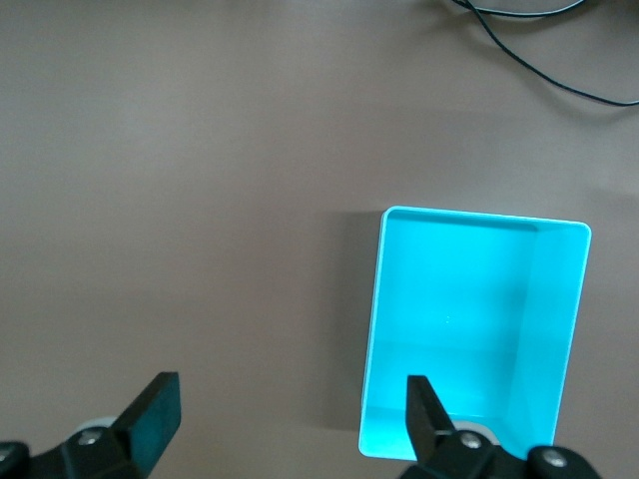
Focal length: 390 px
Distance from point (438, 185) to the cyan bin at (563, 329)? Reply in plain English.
240 mm
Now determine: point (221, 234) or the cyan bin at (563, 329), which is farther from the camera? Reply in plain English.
That's point (221, 234).
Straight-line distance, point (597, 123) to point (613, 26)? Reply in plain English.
122 mm or so.
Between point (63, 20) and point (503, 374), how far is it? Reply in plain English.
Looks like 804 mm.
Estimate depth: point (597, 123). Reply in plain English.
It's about 520 mm away.
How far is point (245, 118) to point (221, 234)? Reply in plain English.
That's roughly 167 mm.
